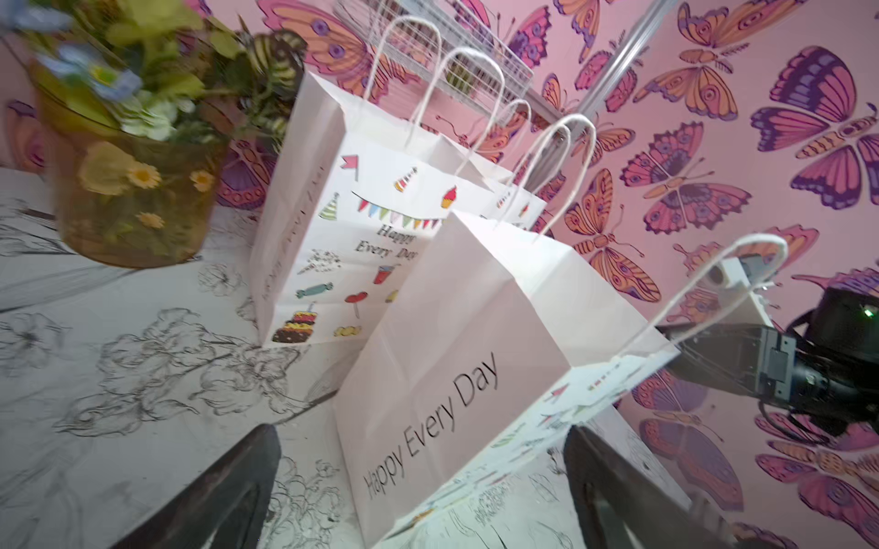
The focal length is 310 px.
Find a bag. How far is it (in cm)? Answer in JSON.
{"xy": [364, 191], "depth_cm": 28.3}
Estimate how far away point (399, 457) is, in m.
0.265
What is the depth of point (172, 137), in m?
0.311
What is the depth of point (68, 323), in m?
0.293
